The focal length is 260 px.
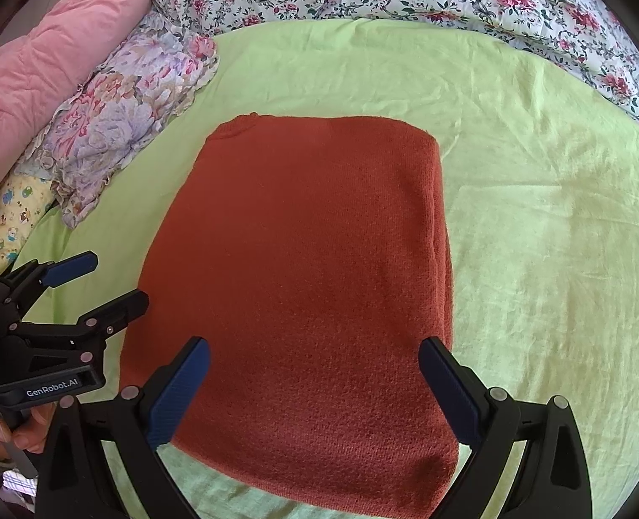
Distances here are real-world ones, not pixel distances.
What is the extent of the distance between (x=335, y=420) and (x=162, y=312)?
12.8 centimetres

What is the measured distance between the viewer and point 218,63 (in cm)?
34.3

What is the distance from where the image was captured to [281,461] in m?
0.11

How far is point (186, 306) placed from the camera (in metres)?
0.15

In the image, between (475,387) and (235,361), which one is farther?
(235,361)

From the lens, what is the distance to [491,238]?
170mm

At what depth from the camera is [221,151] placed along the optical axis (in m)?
0.21

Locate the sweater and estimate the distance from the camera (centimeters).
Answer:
(308,261), 14.9 centimeters

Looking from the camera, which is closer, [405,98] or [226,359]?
[226,359]

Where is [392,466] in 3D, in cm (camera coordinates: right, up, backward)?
(3.7, -10.3, -9.6)

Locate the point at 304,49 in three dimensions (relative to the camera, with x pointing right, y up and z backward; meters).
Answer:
(-0.020, 0.307, -0.289)

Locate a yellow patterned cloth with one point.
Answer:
(17,214)

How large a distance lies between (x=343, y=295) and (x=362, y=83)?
0.27m

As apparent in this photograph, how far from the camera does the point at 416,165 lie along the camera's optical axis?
0.16 meters

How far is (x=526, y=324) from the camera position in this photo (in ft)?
0.46

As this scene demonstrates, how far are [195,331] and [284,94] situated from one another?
0.31 meters

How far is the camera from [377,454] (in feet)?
0.33

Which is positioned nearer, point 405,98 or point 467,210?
point 467,210

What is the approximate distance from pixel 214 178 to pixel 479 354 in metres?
0.24
